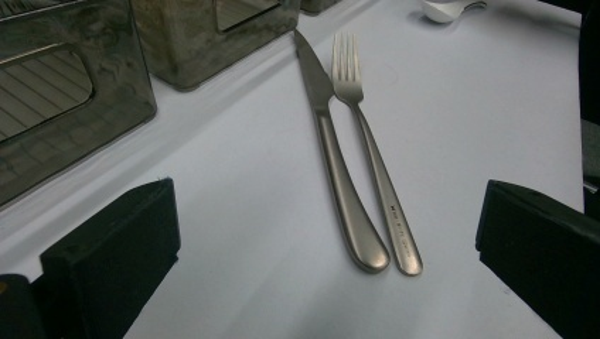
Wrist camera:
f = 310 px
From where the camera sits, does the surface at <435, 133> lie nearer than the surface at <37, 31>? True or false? false
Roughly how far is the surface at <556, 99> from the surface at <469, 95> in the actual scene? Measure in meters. 0.090
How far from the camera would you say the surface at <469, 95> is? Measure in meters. 0.265
